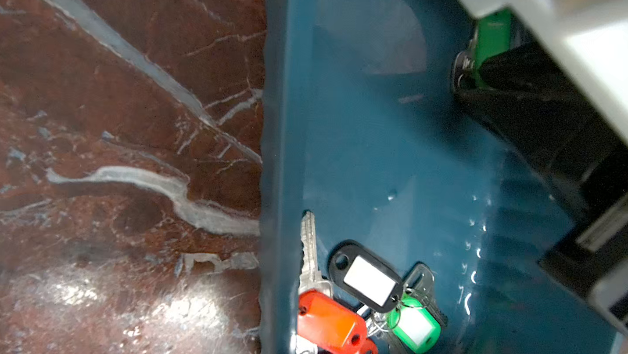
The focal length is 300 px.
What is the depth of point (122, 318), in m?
0.121
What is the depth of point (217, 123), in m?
0.119
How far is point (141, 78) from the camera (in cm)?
10.7
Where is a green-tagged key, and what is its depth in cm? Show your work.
Location: (413, 324)
Edges: (400, 339), (427, 310)
Span in pixels = √((427 - 400)² + (339 - 310)²) = 40 px
Physical span ≈ 2.2 cm
Distance = focal length × physical span / span in pixels = 300 × 2.2 / 40 = 16.5 cm
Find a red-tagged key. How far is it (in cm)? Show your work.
Location: (331, 326)
Edges: (317, 344), (340, 305)
Span in pixels = √((340 - 317)² + (344 - 305)²) = 45 px
Physical span ≈ 2.1 cm
Distance = focal length × physical span / span in pixels = 300 × 2.1 / 45 = 14.0 cm
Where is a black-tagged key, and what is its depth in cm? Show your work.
Location: (360, 272)
Edges: (352, 295), (378, 257)
Span in pixels = √((378 - 352)² + (295 - 257)²) = 46 px
Physical span ≈ 2.2 cm
Distance = focal length × physical span / span in pixels = 300 × 2.2 / 46 = 14.3 cm
